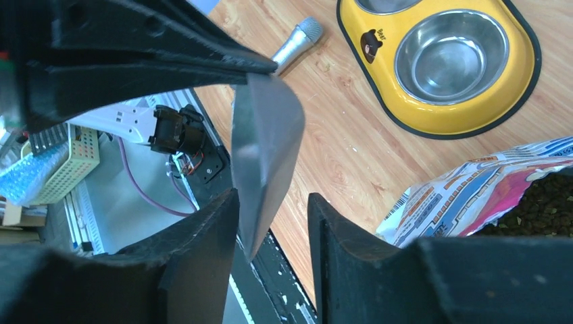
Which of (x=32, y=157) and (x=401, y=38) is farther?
(x=32, y=157)

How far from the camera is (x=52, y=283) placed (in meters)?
0.03

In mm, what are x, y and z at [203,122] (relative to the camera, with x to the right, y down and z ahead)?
(-185, -88, 670)

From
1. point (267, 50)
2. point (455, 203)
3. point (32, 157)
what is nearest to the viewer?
point (455, 203)

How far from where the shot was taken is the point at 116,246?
752 millimetres

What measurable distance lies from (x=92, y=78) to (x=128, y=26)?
26mm

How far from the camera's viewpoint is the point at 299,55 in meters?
0.56

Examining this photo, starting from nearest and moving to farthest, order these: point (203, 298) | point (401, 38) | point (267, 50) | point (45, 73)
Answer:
1. point (203, 298)
2. point (45, 73)
3. point (401, 38)
4. point (267, 50)

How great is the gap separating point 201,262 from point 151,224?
27.48 inches

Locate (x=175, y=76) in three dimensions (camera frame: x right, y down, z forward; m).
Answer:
(-0.055, -0.042, 0.146)

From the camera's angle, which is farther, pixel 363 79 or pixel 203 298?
pixel 363 79

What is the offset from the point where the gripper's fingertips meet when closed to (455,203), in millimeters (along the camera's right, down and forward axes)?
(120, 11, 43)

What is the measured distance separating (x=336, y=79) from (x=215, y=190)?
33.2cm

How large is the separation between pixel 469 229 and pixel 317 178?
1.233 feet

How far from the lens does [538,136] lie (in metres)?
0.37

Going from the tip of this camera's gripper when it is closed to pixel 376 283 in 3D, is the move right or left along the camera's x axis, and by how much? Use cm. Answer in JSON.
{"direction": "right", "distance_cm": 2.0}

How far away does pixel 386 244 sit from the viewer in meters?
0.08

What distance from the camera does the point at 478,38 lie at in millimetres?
403

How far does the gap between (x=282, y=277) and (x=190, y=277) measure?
48.1cm

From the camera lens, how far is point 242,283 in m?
0.55

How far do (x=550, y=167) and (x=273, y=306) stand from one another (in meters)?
0.48

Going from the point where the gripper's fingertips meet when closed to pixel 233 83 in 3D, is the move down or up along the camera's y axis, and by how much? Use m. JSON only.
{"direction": "up", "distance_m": 0.063}

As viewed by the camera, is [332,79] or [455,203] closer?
[455,203]

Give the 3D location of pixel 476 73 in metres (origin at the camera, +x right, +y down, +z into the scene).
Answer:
(0.274, -0.123, 0.408)

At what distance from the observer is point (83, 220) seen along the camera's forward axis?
0.84 m

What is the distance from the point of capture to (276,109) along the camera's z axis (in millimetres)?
169

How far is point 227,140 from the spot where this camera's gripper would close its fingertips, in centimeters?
49.6
